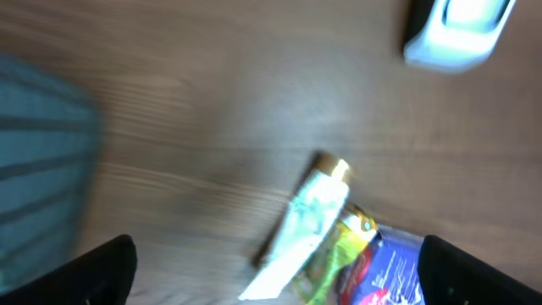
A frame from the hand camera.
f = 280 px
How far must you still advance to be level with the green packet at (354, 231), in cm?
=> About 18.8 cm along the axis.
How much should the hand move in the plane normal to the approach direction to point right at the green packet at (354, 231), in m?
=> The gripper should go 0.100 m right and 0.160 m down.
